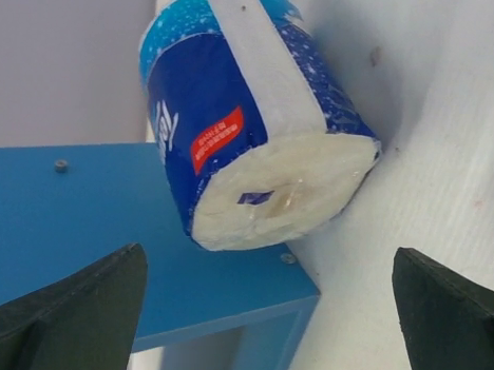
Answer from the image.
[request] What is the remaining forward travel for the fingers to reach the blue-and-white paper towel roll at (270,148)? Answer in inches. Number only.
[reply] 2.4
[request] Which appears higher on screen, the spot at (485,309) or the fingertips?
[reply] the fingertips
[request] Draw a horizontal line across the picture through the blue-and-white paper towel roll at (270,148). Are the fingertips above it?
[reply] no
